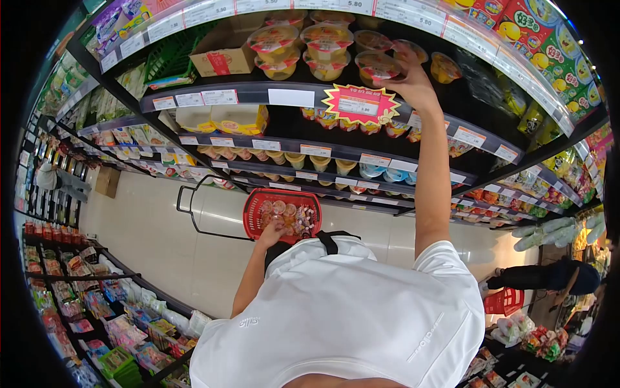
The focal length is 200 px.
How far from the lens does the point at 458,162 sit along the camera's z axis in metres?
0.562

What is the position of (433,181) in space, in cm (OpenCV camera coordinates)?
(22.0, -2.4, 32.7)

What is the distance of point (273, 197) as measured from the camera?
48.74 inches

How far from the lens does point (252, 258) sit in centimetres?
55.0

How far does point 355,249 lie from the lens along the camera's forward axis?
0.495 meters

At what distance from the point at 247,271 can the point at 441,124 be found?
1.949 ft

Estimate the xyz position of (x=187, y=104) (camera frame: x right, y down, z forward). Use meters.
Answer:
(-0.324, -0.224, 0.379)

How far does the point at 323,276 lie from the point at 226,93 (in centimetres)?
42.6

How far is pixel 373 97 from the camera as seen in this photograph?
1.109 feet

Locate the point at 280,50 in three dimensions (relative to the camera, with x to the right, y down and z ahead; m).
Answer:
(-0.065, -0.255, 0.280)

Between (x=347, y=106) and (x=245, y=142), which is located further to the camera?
(x=245, y=142)

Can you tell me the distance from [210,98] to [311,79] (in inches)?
9.24

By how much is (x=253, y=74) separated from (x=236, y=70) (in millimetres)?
42

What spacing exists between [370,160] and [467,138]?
308mm

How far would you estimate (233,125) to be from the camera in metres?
0.513

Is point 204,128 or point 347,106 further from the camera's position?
point 204,128

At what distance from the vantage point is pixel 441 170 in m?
0.317

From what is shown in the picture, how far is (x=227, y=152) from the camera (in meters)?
0.773

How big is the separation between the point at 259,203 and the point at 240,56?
3.413 ft

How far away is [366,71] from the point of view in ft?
0.968
